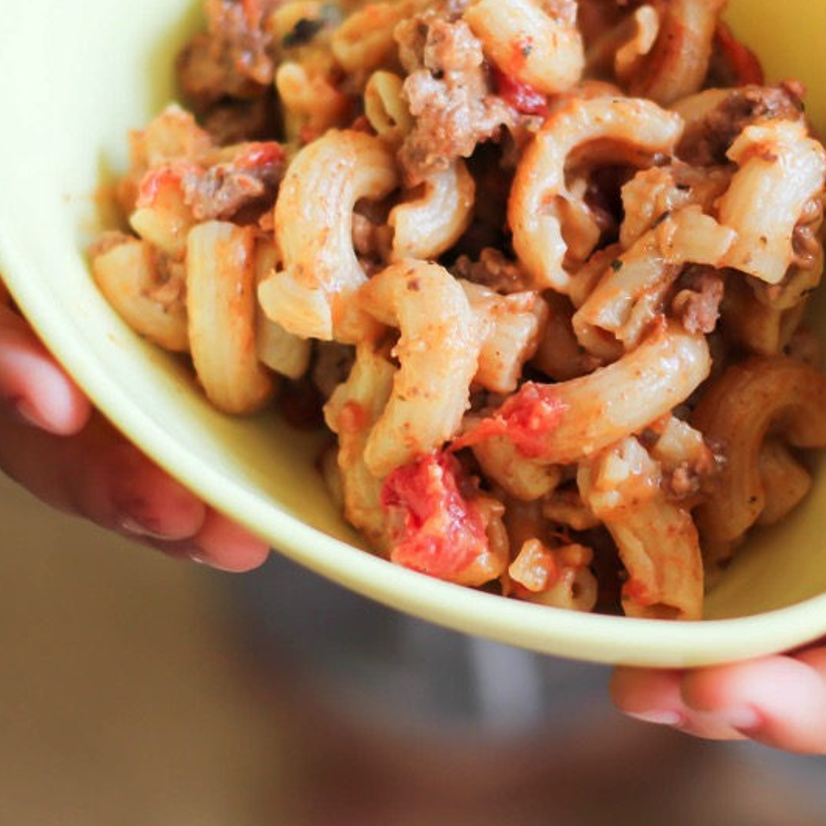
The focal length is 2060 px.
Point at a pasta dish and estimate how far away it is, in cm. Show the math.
Pixel: (501, 252)
Endpoints: (198, 35), (809, 483)
Span in pixels = √((809 - 198)² + (483 - 35)²) = 758 px
Physical span ≈ 9.4 cm
Distance = focal length × physical span / span in pixels = 2060 × 9.4 / 758 = 25.5 cm
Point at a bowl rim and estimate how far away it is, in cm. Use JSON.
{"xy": [338, 549], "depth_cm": 21.7}
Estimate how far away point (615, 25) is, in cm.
28.2
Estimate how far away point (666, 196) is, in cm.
25.2
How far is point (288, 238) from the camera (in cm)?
24.9
